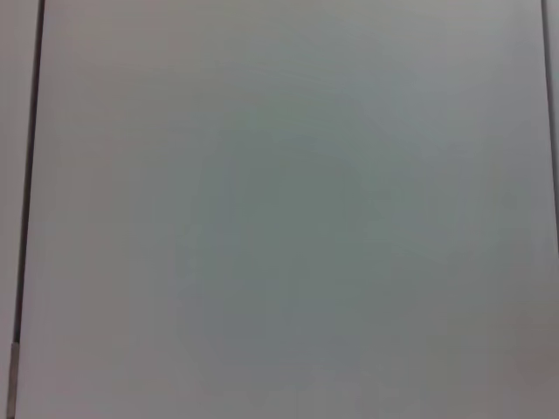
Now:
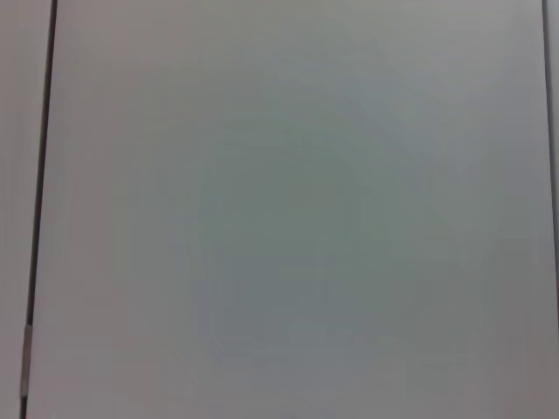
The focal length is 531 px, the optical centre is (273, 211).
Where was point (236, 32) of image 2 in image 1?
[229, 36]
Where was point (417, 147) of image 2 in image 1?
[416, 152]
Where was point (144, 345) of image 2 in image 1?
[137, 361]
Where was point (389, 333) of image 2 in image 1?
[390, 344]
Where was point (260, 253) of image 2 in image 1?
[257, 263]
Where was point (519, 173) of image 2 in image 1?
[521, 177]
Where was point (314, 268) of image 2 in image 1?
[312, 278]
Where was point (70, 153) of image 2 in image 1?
[58, 162]
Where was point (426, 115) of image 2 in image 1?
[425, 119]
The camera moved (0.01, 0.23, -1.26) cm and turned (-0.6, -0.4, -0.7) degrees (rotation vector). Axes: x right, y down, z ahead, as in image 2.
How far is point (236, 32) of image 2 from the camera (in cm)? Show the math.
Same point in image 1: (229, 36)
Lens distortion: small
Without the rotation = (229, 36) rotated by (0.6, 0.4, 0.7) degrees = (235, 29)
Parallax in y = 29 - 32 = -3 px, too small to triangulate
Estimated depth ≈ 40.7 cm
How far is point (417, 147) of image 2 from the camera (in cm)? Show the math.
Same point in image 1: (416, 152)
Lens distortion: small
Without the rotation = (416, 152) rotated by (0.6, 0.4, 0.7) degrees = (421, 148)
Parallax in x = 421 - 417 = 4 px, too small to triangulate
Estimated depth ≈ 43.2 cm
